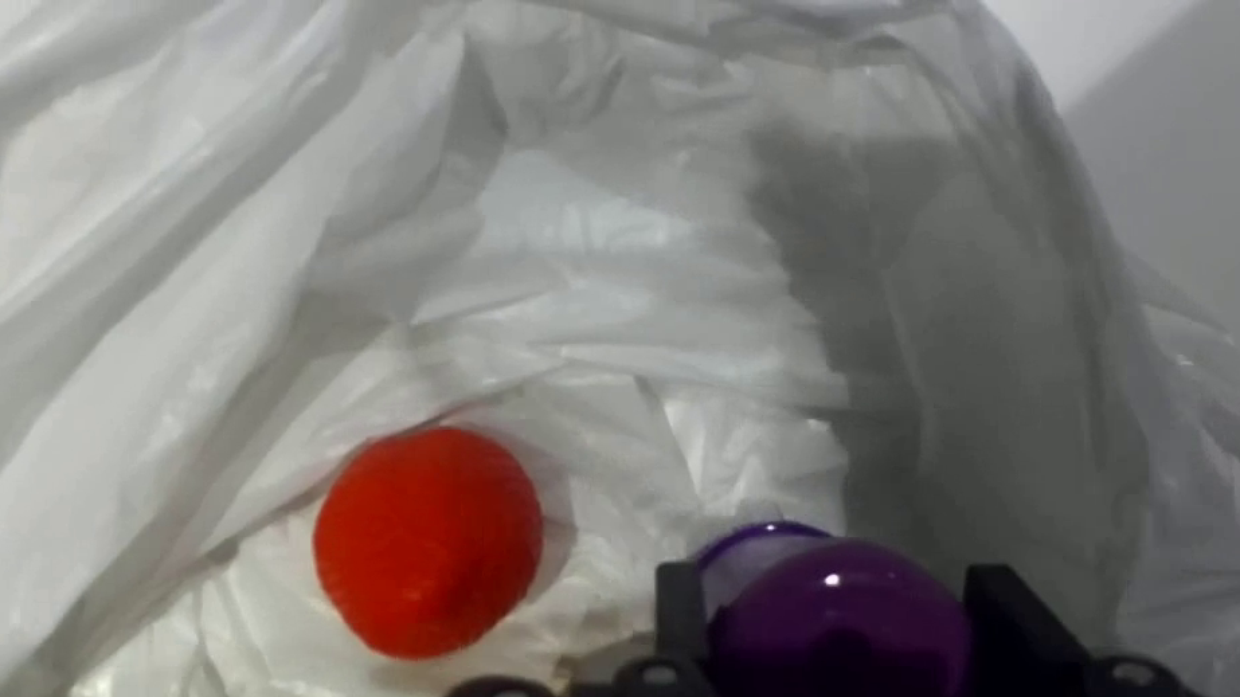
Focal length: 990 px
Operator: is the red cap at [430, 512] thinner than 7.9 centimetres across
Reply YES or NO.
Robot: YES
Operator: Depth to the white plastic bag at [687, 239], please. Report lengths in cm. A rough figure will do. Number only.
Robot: 20
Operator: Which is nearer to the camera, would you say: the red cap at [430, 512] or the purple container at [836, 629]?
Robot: purple container
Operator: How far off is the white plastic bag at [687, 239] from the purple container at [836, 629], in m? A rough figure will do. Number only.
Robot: 0.09
